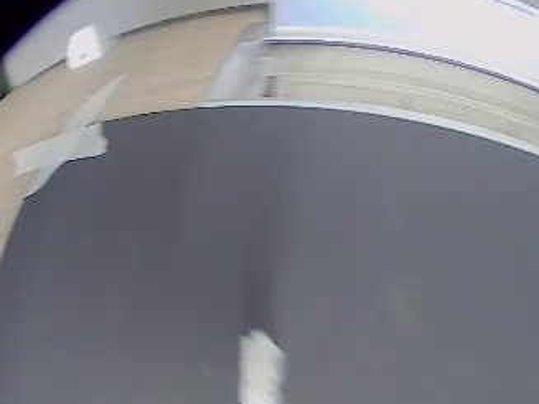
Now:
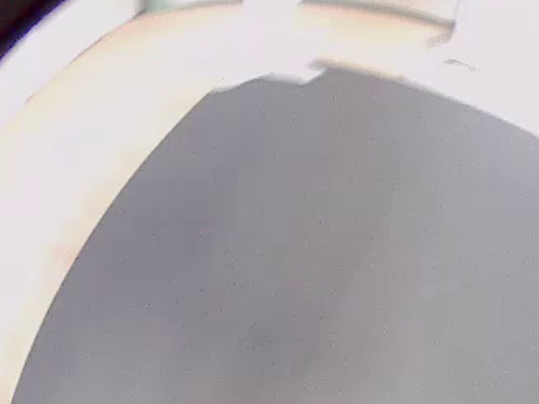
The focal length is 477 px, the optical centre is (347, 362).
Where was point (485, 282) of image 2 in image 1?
[306, 377]
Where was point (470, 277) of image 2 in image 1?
[286, 375]
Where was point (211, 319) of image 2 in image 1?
out of view
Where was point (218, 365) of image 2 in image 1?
out of view
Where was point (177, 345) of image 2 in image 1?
out of view
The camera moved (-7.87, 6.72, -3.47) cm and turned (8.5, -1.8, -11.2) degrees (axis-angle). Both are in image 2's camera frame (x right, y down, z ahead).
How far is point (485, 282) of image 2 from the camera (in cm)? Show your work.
Same point in image 1: (306, 377)
Lens distortion: too large to triangulate
Depth ~ 21.3 cm
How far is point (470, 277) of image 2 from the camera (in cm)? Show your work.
Same point in image 1: (286, 375)
Lens distortion: too large to triangulate
Depth ~ 21.3 cm
